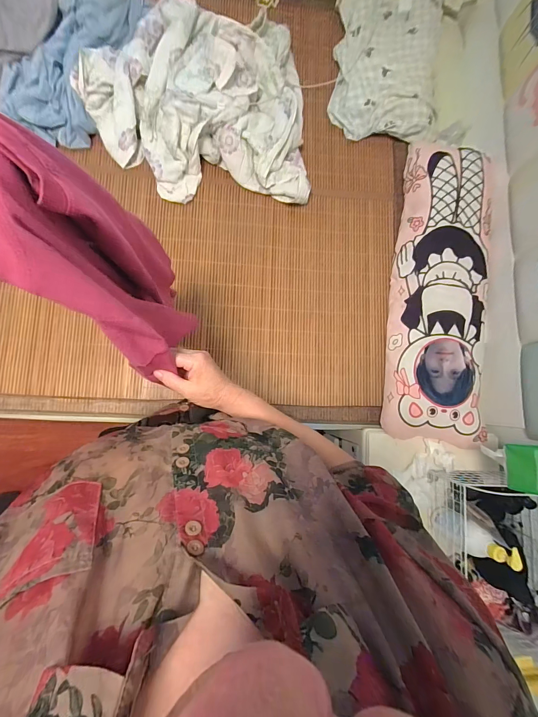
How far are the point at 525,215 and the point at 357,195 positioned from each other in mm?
470

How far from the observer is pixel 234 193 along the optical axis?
0.98 m

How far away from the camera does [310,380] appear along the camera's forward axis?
924 mm

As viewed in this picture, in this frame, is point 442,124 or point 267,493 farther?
point 442,124

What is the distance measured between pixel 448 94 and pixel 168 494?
5.028 ft

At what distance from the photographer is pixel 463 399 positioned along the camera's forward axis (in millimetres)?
839

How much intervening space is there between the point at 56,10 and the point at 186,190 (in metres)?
0.66

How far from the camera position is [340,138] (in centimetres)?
105.0

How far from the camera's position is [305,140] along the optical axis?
40.20 inches

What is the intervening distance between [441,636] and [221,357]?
78.4 cm

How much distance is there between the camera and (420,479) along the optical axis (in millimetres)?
823

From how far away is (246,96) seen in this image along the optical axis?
942 mm

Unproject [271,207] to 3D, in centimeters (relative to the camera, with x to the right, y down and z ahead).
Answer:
(0.9, -48.6, 98.6)

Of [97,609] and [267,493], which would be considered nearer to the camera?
[97,609]

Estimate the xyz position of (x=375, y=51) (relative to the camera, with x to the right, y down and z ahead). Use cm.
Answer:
(34.5, -99.5, 99.7)

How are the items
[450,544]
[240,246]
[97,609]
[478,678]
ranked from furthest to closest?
[240,246] → [450,544] → [97,609] → [478,678]

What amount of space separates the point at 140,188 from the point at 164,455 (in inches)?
36.93

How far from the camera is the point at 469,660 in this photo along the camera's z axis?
17.7cm

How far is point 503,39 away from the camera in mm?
947

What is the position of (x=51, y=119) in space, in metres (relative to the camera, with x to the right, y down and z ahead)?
(-0.645, -0.712, 0.913)

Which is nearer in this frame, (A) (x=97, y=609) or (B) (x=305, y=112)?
(A) (x=97, y=609)

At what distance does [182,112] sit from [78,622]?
1.10 metres

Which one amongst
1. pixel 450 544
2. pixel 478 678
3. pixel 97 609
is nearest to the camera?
pixel 478 678
